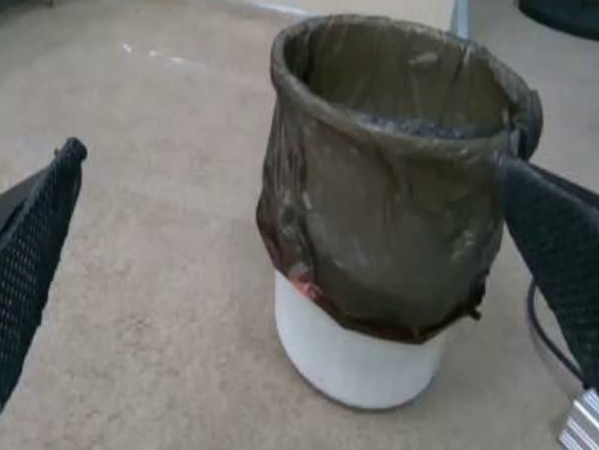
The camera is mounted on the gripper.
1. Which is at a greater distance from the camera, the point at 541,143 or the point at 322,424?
The point at 541,143.
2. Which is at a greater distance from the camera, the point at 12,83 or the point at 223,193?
The point at 12,83.
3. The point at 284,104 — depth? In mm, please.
459 millimetres.
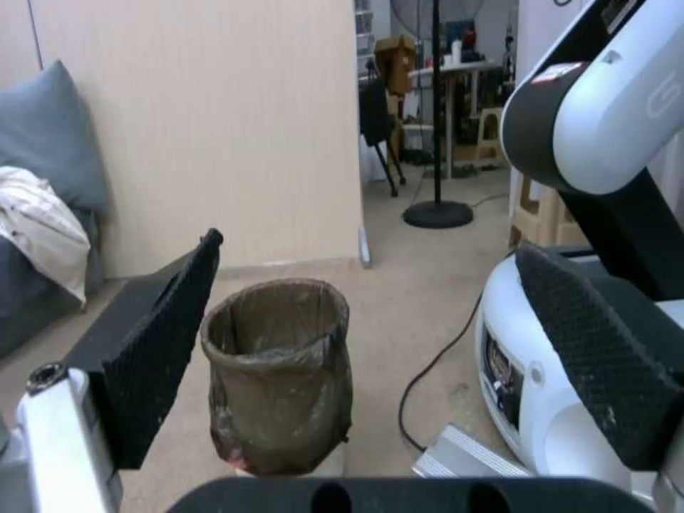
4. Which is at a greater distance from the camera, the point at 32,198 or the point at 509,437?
The point at 32,198.
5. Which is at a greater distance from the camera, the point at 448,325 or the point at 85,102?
The point at 85,102.
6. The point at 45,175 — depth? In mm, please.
1363 millimetres.
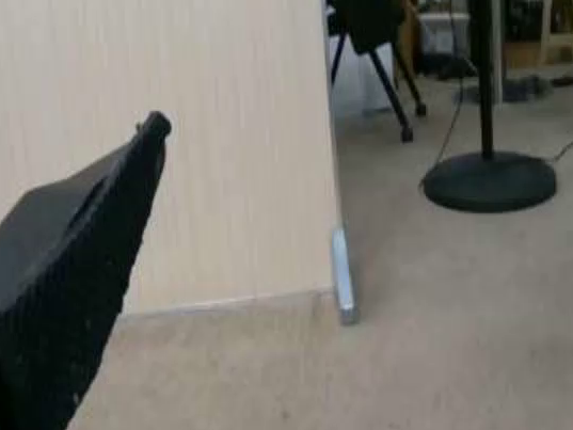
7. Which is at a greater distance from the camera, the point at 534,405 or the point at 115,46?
The point at 115,46.
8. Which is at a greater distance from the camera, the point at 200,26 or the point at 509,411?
The point at 200,26.
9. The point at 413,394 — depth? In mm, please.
856 millimetres.
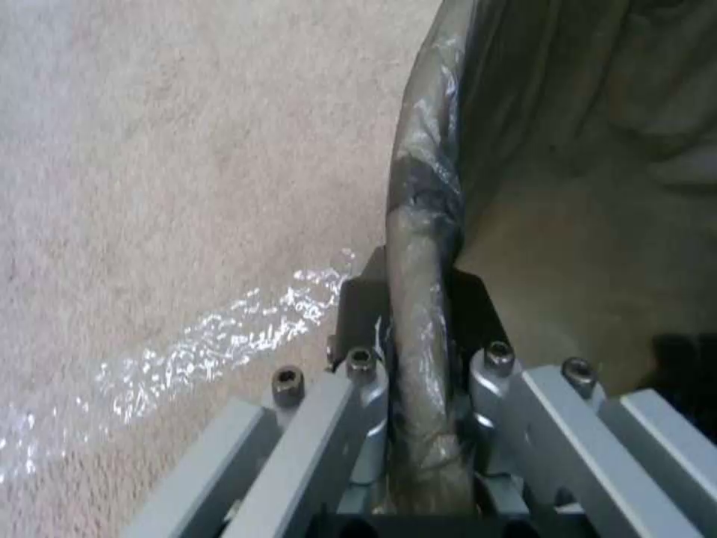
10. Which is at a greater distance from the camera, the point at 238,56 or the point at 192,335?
The point at 238,56.
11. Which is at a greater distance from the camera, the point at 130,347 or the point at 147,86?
The point at 147,86.
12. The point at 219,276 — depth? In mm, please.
325 millimetres.
